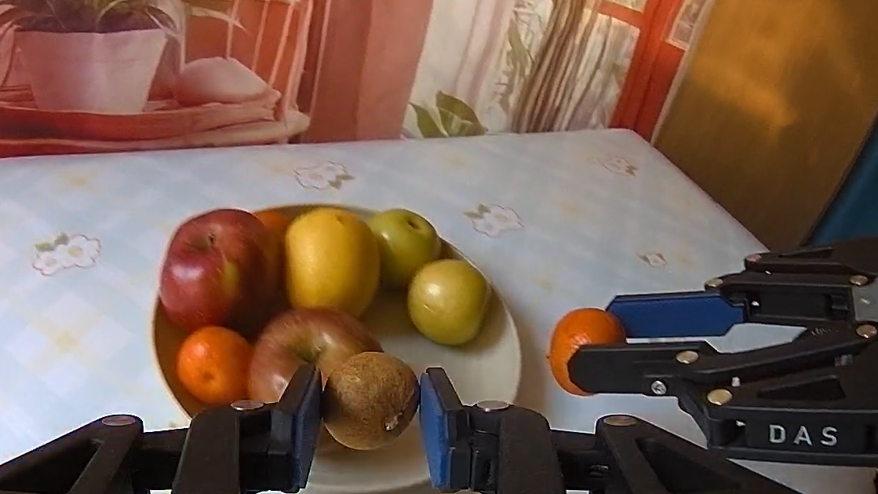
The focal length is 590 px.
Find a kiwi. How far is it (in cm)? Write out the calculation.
Position in the image: (371, 391)
Edges: (369, 351), (369, 449)
Size in pixels = 449 - 351 = 98 px
Actual size: about 2.7 cm
Distance = focal length * actual size / size in pixels = 590 * 2.7 / 98 = 16.3 cm
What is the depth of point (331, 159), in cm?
47.8
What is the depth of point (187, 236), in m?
0.29
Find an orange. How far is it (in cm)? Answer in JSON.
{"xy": [581, 327], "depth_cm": 21.6}
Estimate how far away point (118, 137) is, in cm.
52.4
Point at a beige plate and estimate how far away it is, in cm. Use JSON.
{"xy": [485, 370], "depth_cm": 31.7}
